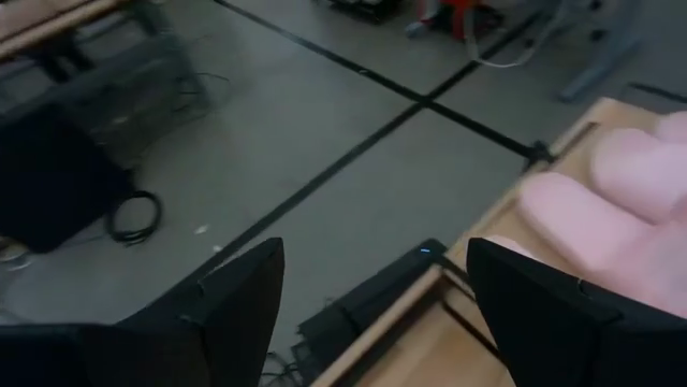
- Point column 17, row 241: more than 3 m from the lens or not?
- No
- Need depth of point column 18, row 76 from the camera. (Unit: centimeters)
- It's about 229.5 cm away.
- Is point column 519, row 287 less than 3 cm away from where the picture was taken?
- No
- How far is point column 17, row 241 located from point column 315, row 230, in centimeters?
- I'd say 148.6 cm.
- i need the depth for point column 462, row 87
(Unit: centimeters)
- Roughly 216.0 cm.
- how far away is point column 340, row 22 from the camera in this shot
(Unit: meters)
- 2.959 m.
